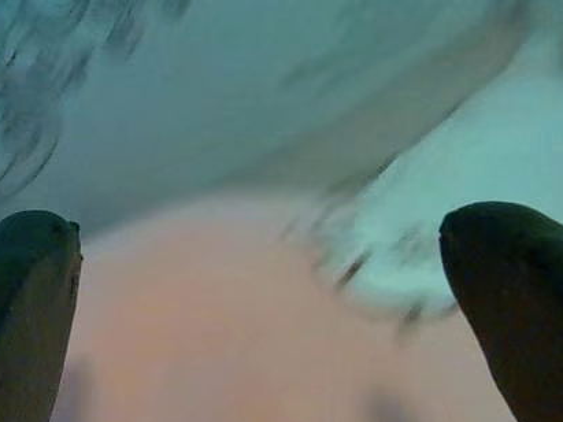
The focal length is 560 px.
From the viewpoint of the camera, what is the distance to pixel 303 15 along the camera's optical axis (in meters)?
0.440

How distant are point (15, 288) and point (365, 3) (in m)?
0.505

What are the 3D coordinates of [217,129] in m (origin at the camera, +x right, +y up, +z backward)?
(-0.046, 0.059, -0.394)

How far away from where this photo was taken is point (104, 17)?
0.283m

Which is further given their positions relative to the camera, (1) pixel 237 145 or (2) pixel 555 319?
(1) pixel 237 145

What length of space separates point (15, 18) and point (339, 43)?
320mm

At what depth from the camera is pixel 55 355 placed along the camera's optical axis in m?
0.083

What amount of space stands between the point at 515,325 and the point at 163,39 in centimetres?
28.6

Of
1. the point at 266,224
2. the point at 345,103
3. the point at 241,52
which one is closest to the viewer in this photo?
the point at 266,224

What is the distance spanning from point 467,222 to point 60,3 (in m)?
0.237

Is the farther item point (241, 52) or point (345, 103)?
point (345, 103)

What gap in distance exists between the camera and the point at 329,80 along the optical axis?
513 millimetres

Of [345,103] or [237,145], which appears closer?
[237,145]

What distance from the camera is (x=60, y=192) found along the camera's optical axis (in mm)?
290

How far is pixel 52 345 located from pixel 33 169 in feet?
0.706

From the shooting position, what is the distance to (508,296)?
0.087 meters

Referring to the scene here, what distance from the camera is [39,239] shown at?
81mm

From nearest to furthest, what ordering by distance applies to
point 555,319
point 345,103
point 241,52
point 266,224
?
point 555,319 → point 266,224 → point 241,52 → point 345,103

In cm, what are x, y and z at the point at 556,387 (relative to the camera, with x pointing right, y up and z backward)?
(3.6, -2.3, -7.8)

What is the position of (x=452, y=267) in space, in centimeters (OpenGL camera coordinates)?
(3.0, -1.0, -10.3)

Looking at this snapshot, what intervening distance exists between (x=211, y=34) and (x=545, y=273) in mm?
316

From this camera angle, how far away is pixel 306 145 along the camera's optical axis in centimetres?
51.3

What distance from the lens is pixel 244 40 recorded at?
1.277 feet
